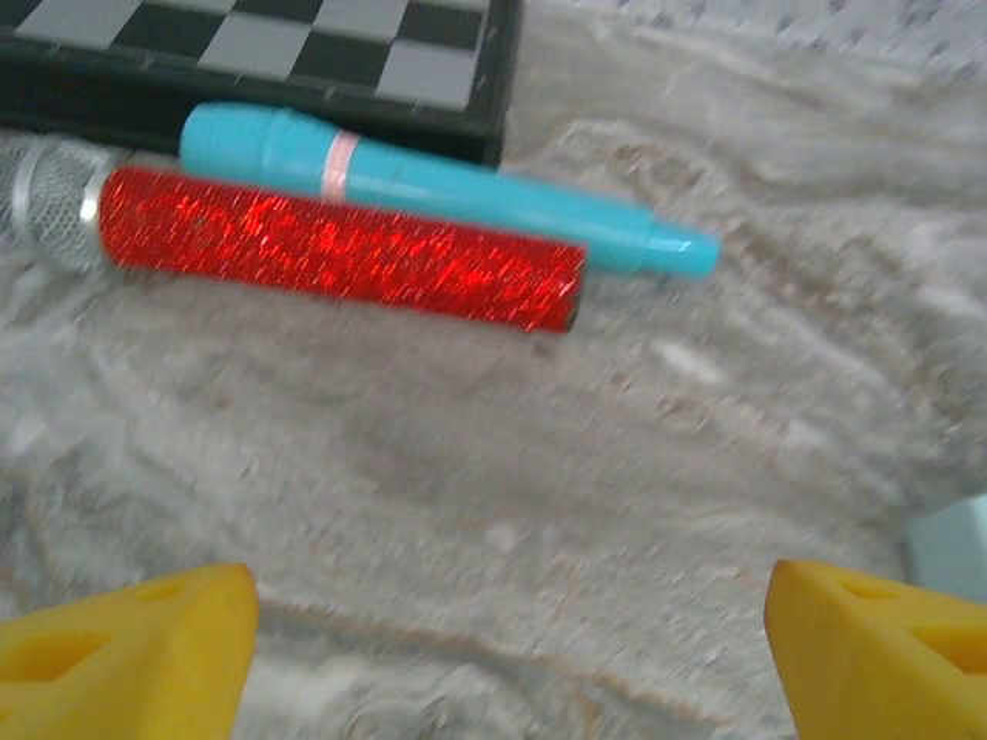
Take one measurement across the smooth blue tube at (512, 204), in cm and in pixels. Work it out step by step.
Physical size ≈ 23.7 cm
Endpoints: (182, 128), (720, 252)
Apparent size = sqrt((720 - 182)^2 + (252 - 128)^2) = 552 px
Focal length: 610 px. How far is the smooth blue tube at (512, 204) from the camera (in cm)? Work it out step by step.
Distance = focal length * physical size / apparent size = 610 * 23.7 / 552 = 26.2 cm
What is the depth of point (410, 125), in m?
0.263
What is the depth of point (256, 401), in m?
0.236
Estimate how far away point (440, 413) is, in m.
0.243
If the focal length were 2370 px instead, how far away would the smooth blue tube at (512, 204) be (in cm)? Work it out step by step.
Distance = focal length * physical size / apparent size = 2370 * 23.7 / 552 = 101.8 cm
